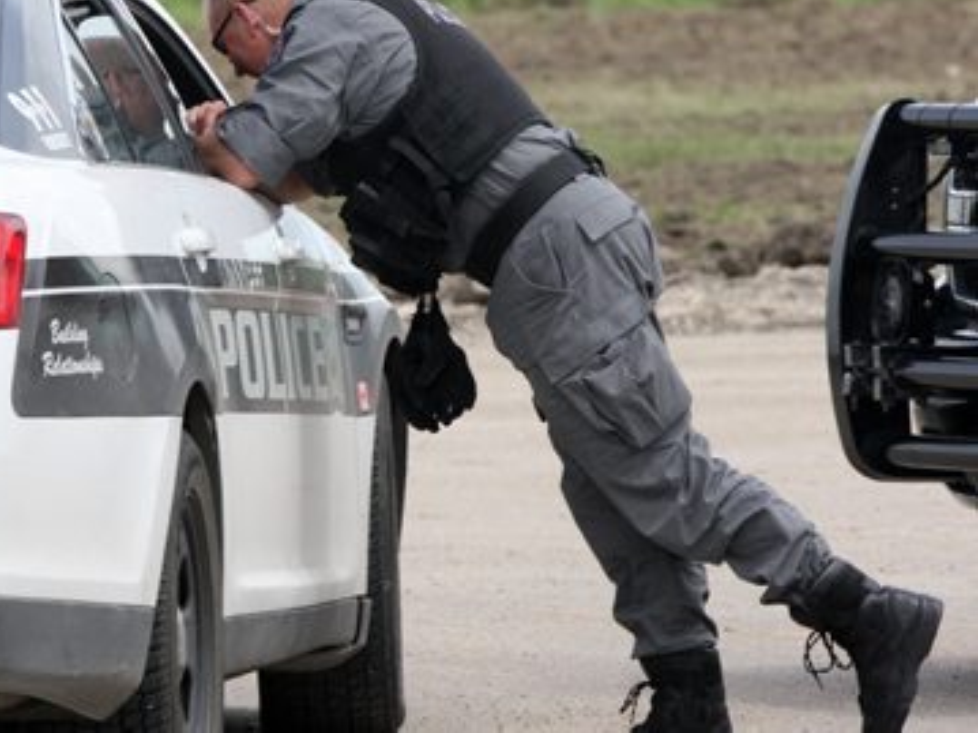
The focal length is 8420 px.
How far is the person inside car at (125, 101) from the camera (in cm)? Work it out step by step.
Edge pixels: (104, 36), (166, 165)
Actual size ≈ 26.1 cm
Size in pixels = √((166 − 104)² + (165 − 36)²) = 143 px
Distance = focal length × actual size ÷ size in pixels = 8420 × 26.1 ÷ 143 = 1536.8 cm
